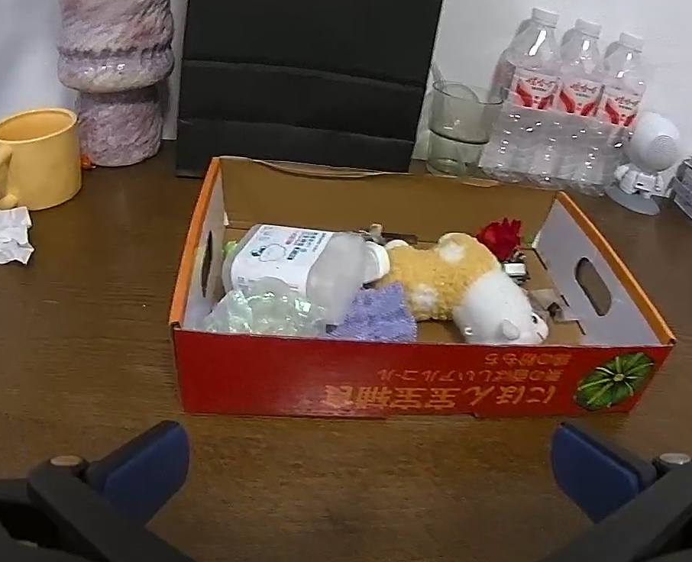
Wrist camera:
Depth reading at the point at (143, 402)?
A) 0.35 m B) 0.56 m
A
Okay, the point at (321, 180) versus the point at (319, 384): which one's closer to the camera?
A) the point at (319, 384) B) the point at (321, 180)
A
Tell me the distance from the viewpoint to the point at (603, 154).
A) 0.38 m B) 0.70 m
B
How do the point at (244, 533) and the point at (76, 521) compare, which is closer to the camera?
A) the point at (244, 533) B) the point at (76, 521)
B
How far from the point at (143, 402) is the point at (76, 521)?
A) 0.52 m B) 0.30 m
B
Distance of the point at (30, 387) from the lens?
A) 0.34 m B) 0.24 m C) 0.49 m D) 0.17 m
A
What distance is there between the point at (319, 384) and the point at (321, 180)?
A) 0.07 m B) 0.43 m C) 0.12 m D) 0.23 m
D
